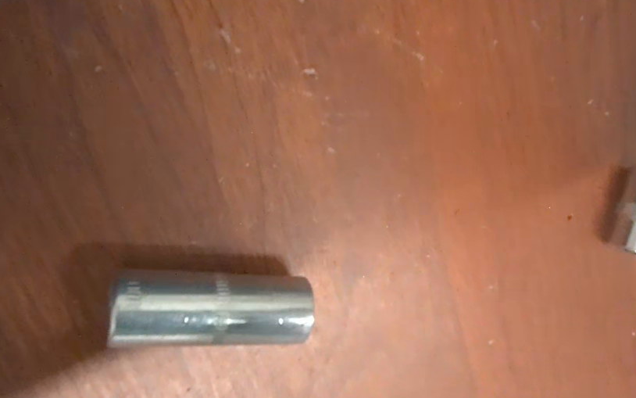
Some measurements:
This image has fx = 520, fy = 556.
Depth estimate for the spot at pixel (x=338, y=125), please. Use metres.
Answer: 0.146 metres
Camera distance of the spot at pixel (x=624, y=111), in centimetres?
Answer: 18.7 centimetres
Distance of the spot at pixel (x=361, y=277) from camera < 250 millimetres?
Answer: yes
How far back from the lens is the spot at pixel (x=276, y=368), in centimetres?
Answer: 15.0 centimetres
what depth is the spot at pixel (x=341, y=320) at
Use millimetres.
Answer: 156 millimetres
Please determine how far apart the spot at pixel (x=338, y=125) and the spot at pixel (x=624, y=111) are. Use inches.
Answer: 4.5 inches
